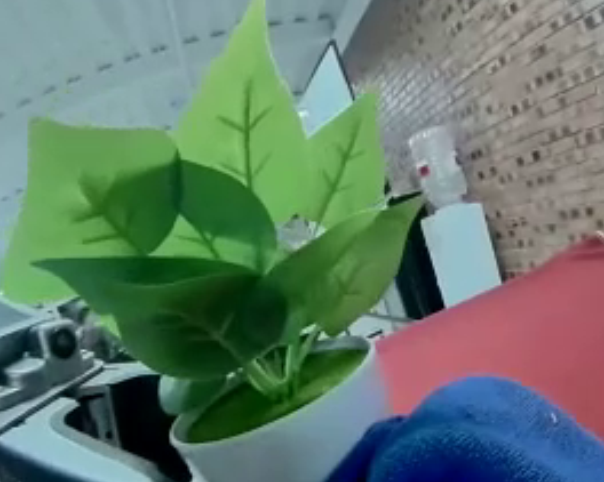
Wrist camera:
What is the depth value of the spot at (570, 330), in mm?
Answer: 283
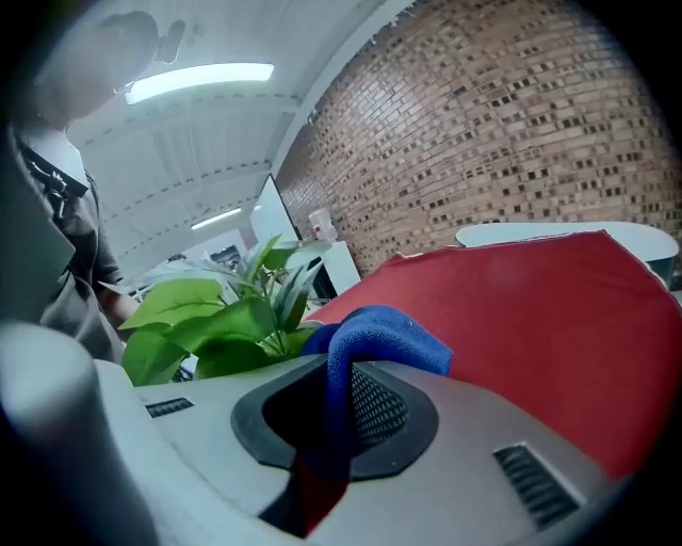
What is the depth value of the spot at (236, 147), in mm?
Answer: 2570
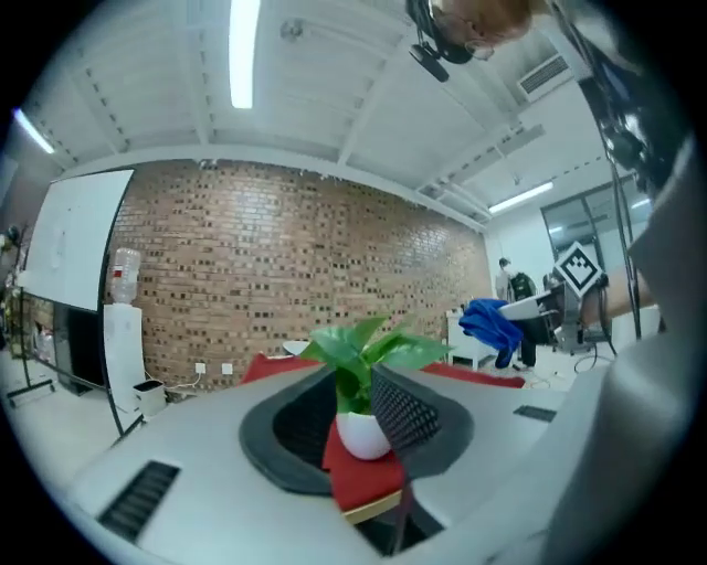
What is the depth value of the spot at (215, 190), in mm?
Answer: 1681
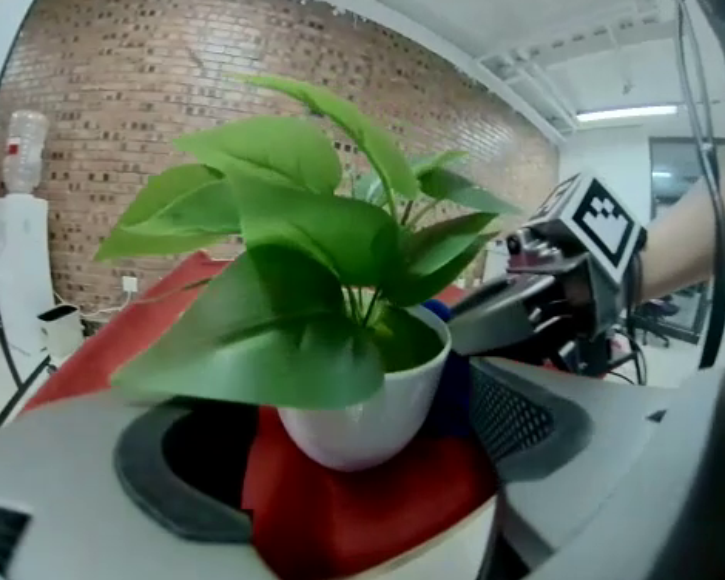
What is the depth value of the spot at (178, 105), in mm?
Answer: 1141
